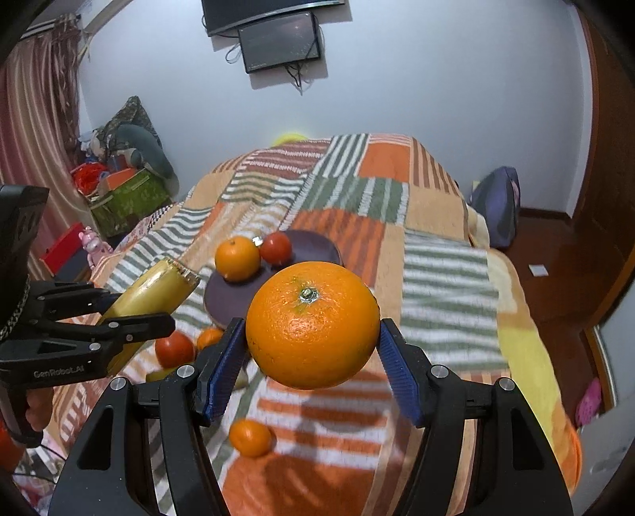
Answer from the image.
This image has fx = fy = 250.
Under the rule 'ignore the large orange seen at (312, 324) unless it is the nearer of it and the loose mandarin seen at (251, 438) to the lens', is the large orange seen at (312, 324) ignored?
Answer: no
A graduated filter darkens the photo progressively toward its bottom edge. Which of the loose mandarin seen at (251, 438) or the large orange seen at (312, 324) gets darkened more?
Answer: the loose mandarin
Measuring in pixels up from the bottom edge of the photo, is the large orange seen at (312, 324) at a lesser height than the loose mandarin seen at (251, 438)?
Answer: no
